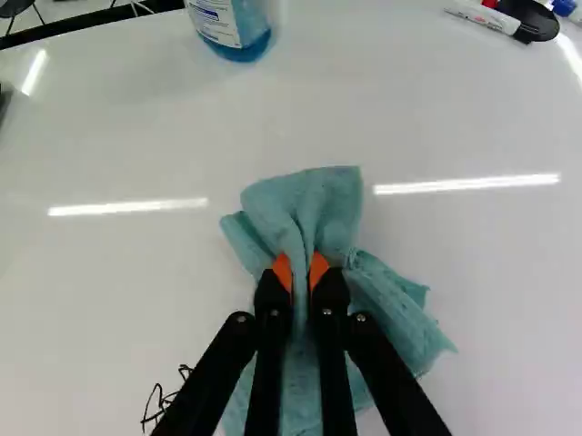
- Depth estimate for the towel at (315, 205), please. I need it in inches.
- About 6.4 in
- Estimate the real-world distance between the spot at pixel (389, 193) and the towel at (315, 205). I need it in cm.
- About 10.4 cm
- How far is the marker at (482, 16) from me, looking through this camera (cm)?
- About 26.8 cm
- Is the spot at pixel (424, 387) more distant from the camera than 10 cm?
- Yep
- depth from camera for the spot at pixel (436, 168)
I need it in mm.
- About 228 mm
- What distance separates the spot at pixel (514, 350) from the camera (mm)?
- About 180 mm
